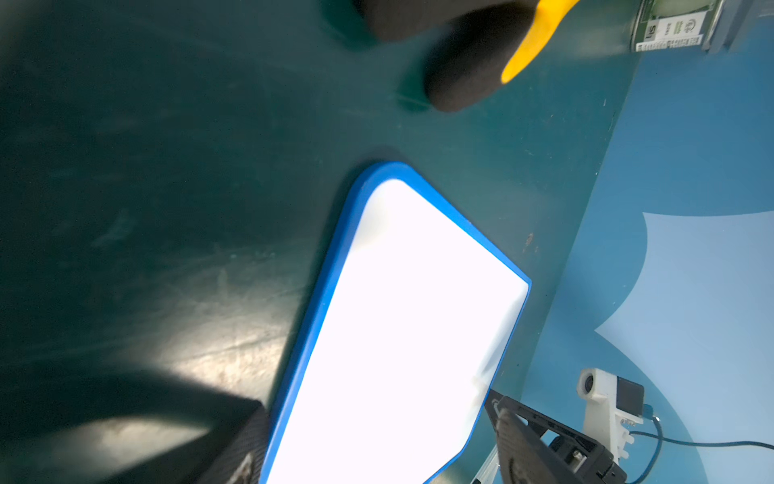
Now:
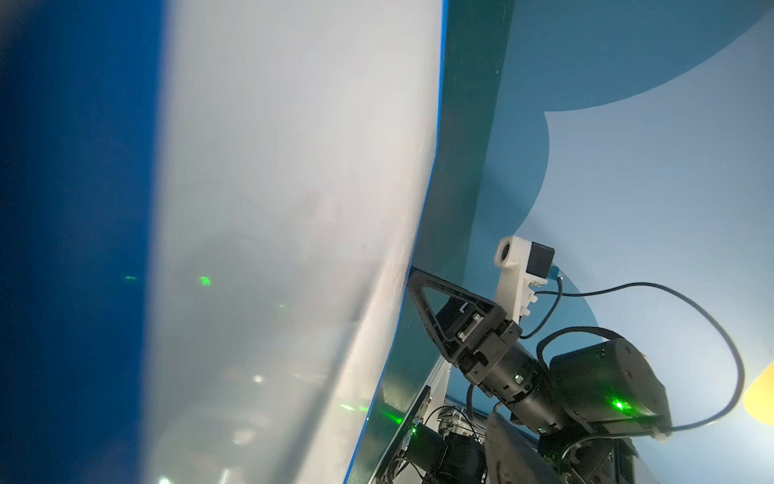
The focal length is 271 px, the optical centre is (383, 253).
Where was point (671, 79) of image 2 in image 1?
out of view
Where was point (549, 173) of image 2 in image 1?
[641, 284]
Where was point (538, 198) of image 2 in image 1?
[625, 307]
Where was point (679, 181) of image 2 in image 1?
out of view
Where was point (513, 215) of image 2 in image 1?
[593, 319]
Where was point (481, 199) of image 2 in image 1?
[558, 294]
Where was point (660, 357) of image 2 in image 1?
out of view
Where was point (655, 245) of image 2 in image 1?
out of view
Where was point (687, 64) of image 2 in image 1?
out of view
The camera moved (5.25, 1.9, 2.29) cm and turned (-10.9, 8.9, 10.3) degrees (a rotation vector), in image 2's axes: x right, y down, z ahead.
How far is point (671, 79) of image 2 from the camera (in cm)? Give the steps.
Match in image 1: out of view, so can't triangulate
Depth by eye ≈ 38.0 cm
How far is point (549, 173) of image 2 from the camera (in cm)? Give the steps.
Match in image 1: (641, 284)
Lens distortion: small
Without the rotation = (641, 284) rotated by (10.9, -8.9, -10.3) degrees = (570, 194)
Parallax in x = 570 − 549 = 21 px
Pixels from centre = 570 − 383 = 187 px
Depth = (focal length × move right − pixels from centre × move ahead) ÷ parallax = (271 × 5.25 − 187 × 2.29) ÷ 21 = (1422.75 − 428.23) ÷ 21 = 994.52 ÷ 21 = 47.4 cm
